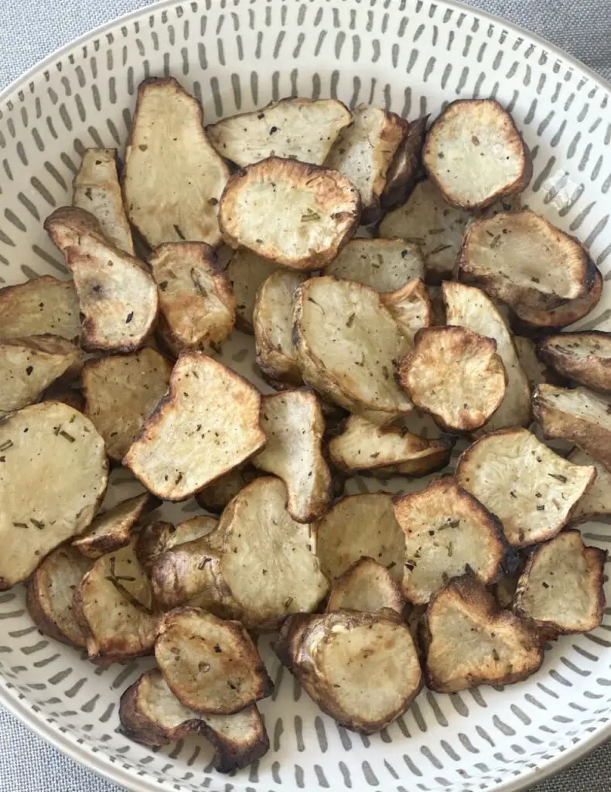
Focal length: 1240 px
How long does the sunchoke chip near (172, 168) measure from end to end? Answer in a sentence. The real-world length of the sunchoke chip near (172, 168) comes to approximately 5.3 cm.
the sunchoke chip near (172, 168) how wide
Answer in a sentence. In reality, the sunchoke chip near (172, 168) is 3.3 cm wide.
How far back from the lens is the sunchoke chip near (172, 168)? Answer in a sentence. In this image, the depth of the sunchoke chip near (172, 168) is roughly 40.4 cm.
